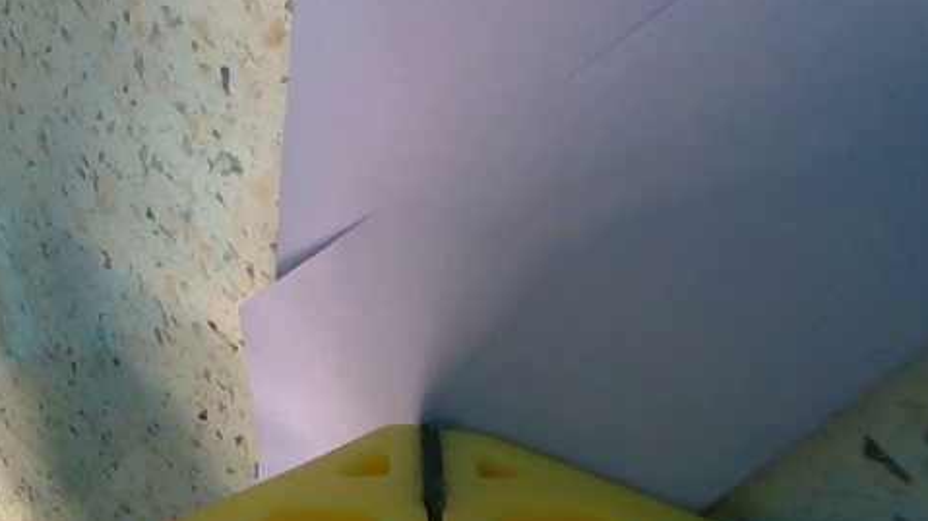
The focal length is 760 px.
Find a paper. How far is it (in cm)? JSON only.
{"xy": [727, 225], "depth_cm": 6.5}
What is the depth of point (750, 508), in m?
0.069
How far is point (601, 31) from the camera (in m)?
0.068
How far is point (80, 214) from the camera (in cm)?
13.5
